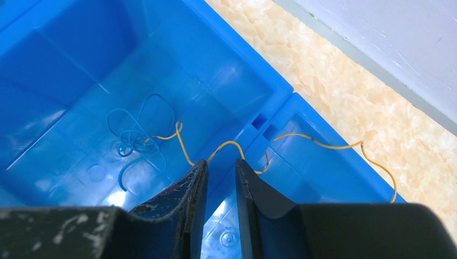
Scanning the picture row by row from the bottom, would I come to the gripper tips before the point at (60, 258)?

nope

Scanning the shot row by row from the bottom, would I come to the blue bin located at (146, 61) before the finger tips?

nope

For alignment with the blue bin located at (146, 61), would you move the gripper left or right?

left

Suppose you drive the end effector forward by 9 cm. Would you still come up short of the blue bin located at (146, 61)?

yep

